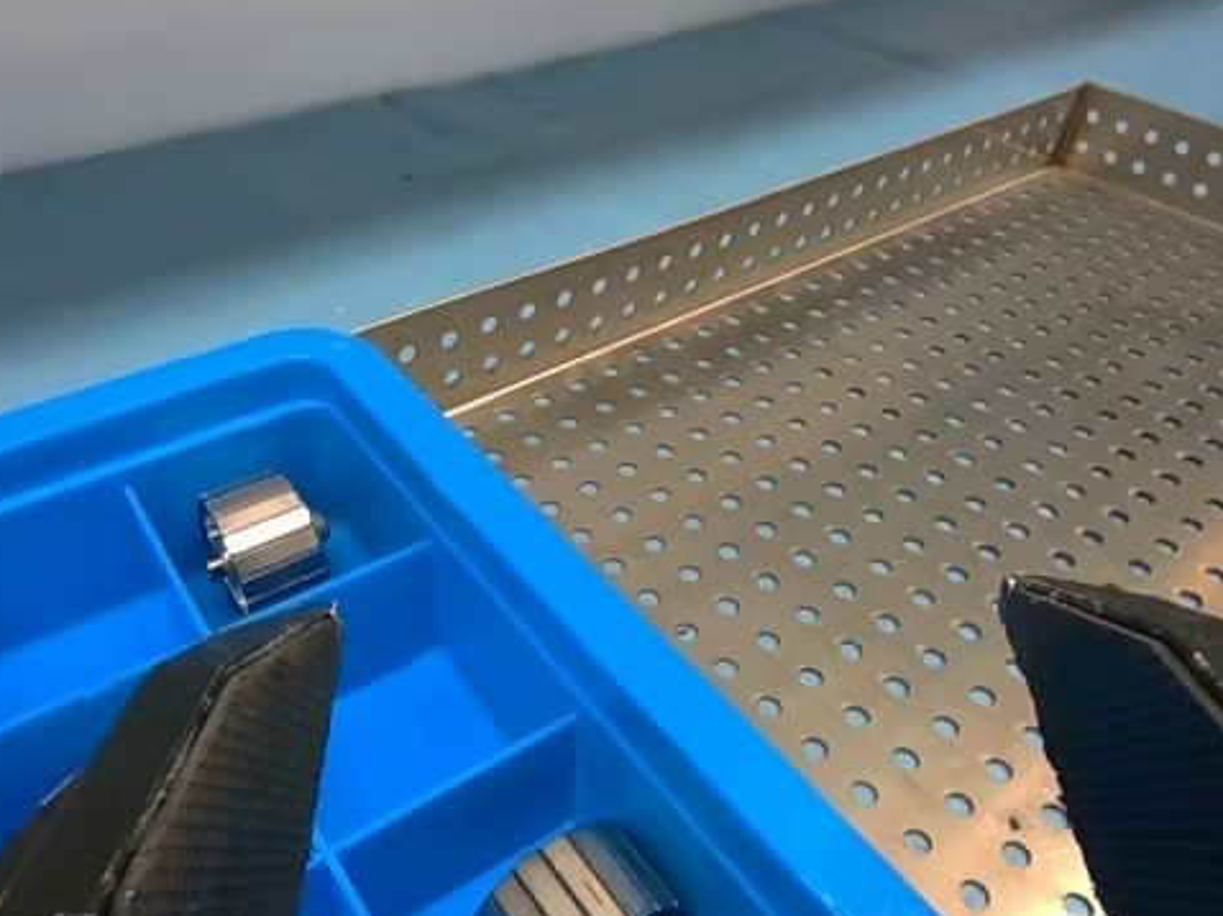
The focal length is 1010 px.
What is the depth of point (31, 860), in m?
0.063
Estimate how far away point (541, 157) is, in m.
0.471
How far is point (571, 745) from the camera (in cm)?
19.7
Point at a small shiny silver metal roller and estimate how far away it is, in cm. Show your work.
Position in the image: (264, 538)
Opposite edges: (210, 561), (317, 512)
Size in the image = √((317 − 210)² + (561 − 512)²) = 118 px
True size ≈ 2.7 cm
Distance = focal length × true size / size in the image = 1010 × 2.7 / 118 = 23.1 cm
